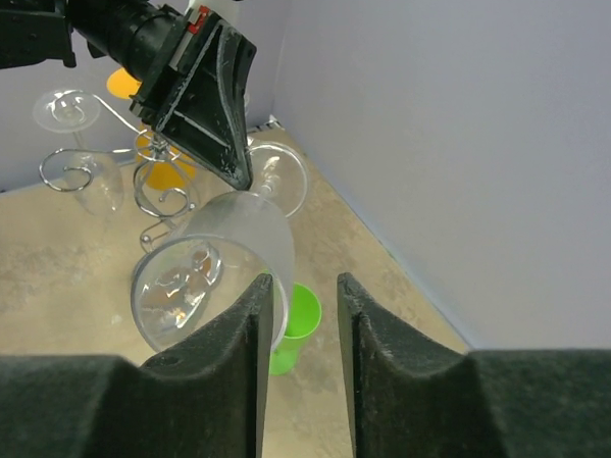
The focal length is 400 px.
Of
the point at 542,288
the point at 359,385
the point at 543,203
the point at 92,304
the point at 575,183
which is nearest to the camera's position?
the point at 359,385

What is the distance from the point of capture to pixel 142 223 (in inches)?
30.81

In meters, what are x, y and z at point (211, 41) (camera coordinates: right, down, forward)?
(-0.069, -0.139, 0.297)

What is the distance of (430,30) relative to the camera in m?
0.628

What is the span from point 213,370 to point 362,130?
80.4 cm

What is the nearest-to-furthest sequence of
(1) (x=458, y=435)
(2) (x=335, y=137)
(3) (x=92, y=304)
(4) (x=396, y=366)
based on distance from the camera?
1. (1) (x=458, y=435)
2. (4) (x=396, y=366)
3. (3) (x=92, y=304)
4. (2) (x=335, y=137)

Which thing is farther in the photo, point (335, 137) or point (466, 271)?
point (335, 137)

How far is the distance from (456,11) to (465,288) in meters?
0.462

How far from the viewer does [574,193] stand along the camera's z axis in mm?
533

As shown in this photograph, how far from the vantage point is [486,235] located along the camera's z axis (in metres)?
0.667

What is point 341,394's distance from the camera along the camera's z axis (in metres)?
0.653

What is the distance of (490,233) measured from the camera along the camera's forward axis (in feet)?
2.161

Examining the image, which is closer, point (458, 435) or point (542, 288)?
point (458, 435)

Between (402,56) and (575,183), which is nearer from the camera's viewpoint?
(575,183)

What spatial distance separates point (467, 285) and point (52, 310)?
2.348ft

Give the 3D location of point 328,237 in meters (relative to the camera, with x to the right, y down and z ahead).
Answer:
(0.050, 0.018, 0.855)

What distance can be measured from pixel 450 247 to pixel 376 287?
16.2 cm

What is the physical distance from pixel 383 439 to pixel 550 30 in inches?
23.42

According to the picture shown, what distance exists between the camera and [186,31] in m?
0.292

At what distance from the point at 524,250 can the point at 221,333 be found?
0.640 metres

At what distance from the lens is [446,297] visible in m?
0.785

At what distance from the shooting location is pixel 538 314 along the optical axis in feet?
2.078

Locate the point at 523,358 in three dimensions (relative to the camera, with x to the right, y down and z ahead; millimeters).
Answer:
(19, 11, 34)
